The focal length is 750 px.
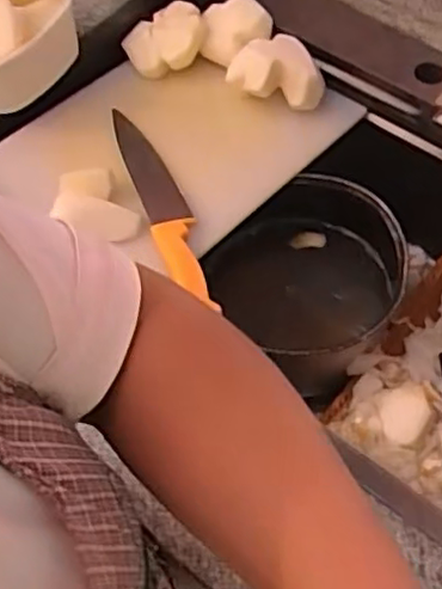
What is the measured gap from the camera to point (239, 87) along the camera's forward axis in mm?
865

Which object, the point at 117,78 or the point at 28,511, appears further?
the point at 117,78

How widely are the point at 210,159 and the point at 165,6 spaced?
0.202 metres

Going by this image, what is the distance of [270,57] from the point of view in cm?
85.4

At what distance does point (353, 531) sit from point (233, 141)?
0.637 meters

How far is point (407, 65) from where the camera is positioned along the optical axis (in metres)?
0.864

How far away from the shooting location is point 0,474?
256mm

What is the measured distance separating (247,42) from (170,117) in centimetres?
12.2

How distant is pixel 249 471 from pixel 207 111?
0.645m

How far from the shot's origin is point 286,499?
0.952ft

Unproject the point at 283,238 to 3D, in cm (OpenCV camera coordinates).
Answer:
(7.9, -7.0, 94.0)

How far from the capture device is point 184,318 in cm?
34.6

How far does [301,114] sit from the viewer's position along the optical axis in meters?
0.881

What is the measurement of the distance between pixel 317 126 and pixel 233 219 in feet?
0.551

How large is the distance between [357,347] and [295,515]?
1.802 ft

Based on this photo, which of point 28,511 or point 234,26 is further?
point 234,26

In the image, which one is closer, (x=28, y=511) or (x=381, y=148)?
(x=28, y=511)

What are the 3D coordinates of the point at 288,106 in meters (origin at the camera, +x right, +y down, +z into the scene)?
(0.079, -0.217, 0.878)

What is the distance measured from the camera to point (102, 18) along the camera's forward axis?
896 millimetres

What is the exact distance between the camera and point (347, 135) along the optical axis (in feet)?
2.890

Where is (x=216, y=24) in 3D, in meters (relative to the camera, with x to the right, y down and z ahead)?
(-0.004, -0.318, 0.899)
